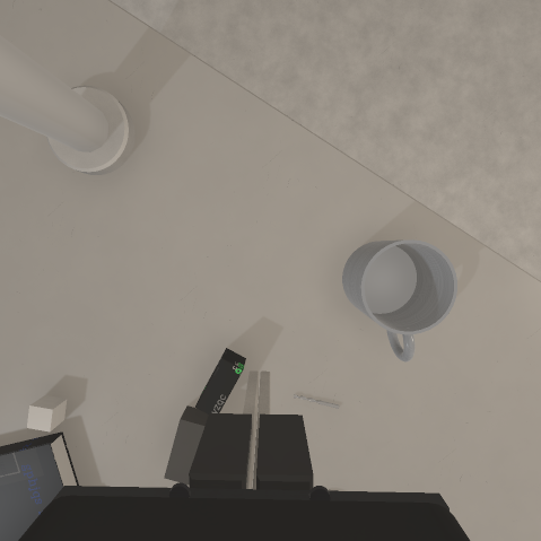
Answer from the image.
planar gripper move to the box at (221, 382): Left 4.6 centimeters / down 8.1 centimeters.
Gripper-view vertical move to the block at (46, 413): Down.
fingertip-to-block at (185, 444) displacement: Left 8.7 centimeters / down 15.4 centimeters / forward 18.7 centimeters.
the mug at (401, 288) in-plane TCP correction: Right 15.3 centimeters / up 1.4 centimeters.
left/right shift for the block at (46, 413): Left 24.3 centimeters.
the point at (108, 365) side relative to gripper (left/right): Left.
tool tip to the box at (221, 382) along axis: 18.2 centimeters.
